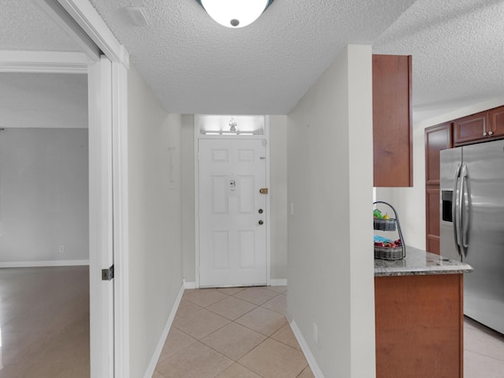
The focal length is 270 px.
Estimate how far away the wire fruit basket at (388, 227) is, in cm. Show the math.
Opposite edges: (388, 203), (390, 261)
Actual size ≈ 39.0 cm
Size in pixels = √((390 - 388)² + (261 - 203)²) = 58 px
Depth = focal length × actual size / size in pixels = 270 × 39.0 / 58 = 181.6 cm
